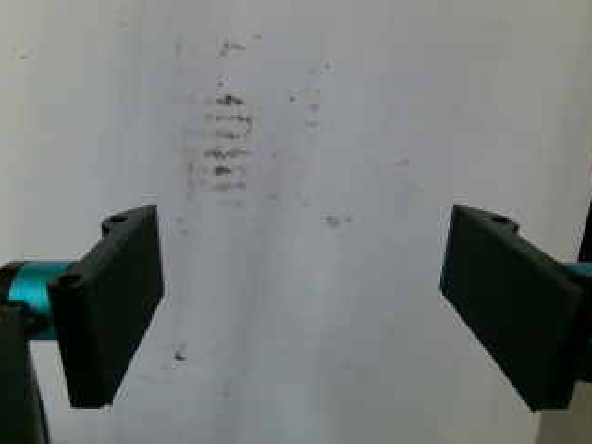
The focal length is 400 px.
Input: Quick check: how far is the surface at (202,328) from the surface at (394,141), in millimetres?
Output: It's about 182 mm.
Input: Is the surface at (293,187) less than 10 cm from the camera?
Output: no
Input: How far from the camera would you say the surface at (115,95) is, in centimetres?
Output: Approximately 25.7 cm.
